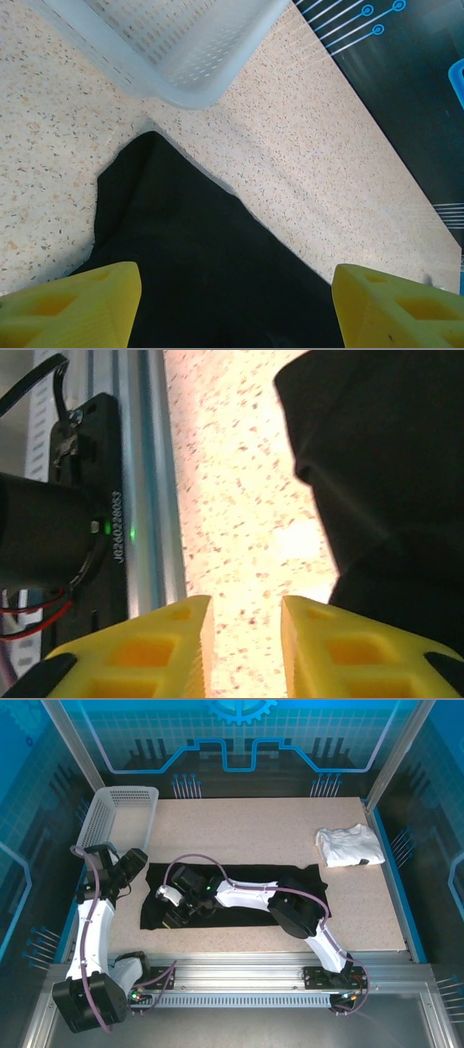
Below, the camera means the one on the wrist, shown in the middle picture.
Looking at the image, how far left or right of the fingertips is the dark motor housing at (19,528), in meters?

Left 0.111m

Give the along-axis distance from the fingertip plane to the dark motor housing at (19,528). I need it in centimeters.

8.4cm

